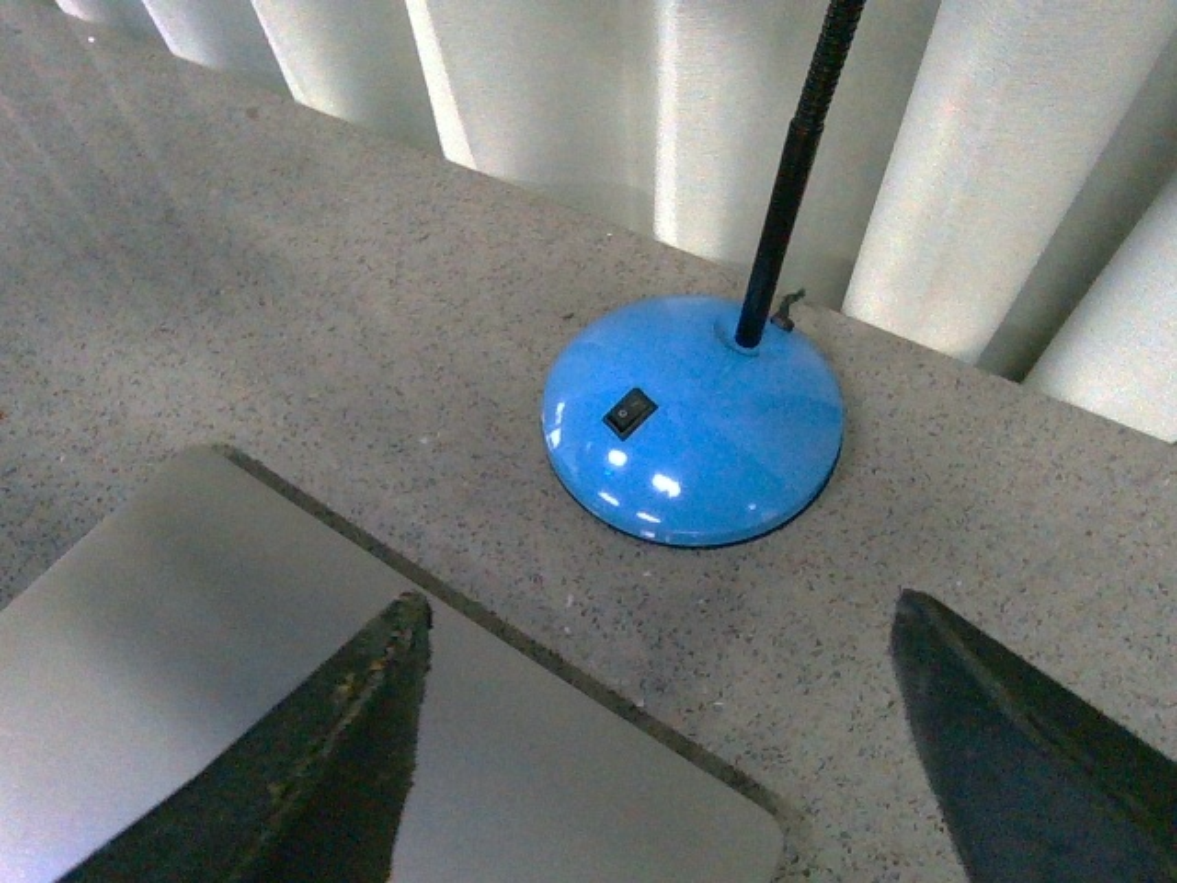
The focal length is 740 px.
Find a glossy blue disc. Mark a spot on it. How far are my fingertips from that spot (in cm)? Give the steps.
Where the fingertips would meet: at (647, 614), depth: about 10.0 cm
Glossy blue disc: at (738, 446), depth: about 31.4 cm
Ahead = object depth - fingertip depth = 31.4 - 10.0 = 21.4 cm
Right of the fingertips: about 5.6 cm
Down from the fingertips: about -2.4 cm
Total distance = sqrt(ahead^2 + right^2 + down^2) = sqrt(21.4^2 + 5.6^2 + (-2.4)^2) = 22.3 cm
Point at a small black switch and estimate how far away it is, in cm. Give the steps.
Position in the image: (631, 412)
Edges: (613, 429), (646, 396)
Apparent span = sqrt((646 - 613)^2 + (429 - 396)^2) = 47 px
Actual span: about 2.0 cm
Distance from the camera = focal length * actual span / apparent span = 740 * 2.0 / 47 = 31.5 cm
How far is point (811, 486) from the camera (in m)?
0.315
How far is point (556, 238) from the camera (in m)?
0.429
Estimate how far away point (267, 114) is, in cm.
52.6
